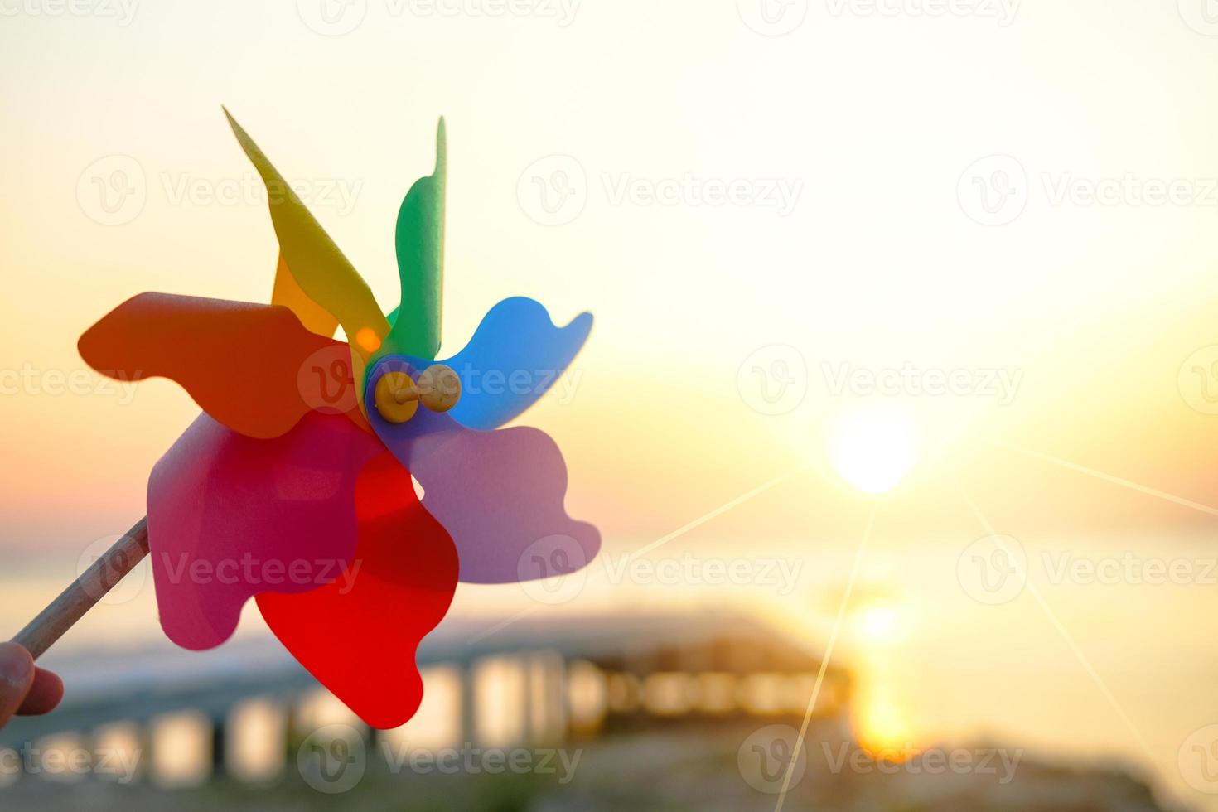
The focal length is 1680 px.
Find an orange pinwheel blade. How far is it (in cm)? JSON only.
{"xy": [227, 360], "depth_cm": 61.4}
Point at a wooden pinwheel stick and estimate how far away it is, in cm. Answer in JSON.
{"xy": [85, 591], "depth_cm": 59.5}
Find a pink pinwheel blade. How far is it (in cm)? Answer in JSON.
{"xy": [250, 520], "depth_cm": 62.7}
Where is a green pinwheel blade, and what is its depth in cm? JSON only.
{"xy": [420, 262], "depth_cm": 68.8}
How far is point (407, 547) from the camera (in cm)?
67.5
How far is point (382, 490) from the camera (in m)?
0.67
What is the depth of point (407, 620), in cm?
67.0
